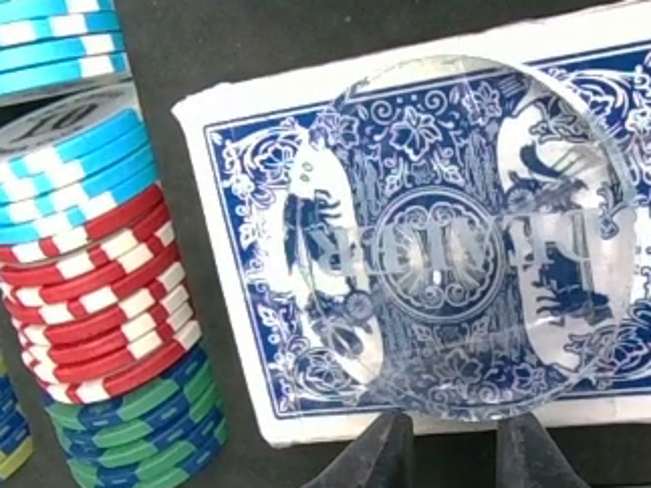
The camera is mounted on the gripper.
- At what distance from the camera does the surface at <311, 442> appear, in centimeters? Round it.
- Looks like 16 centimeters.
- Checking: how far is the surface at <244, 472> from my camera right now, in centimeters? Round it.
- Its depth is about 18 centimeters.
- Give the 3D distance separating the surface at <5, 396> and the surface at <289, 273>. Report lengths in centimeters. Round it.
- 8 centimeters
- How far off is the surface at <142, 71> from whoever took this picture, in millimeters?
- 171 millimeters, roughly.
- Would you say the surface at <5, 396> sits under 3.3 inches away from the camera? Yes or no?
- no
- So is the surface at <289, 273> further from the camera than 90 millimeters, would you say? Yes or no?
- yes
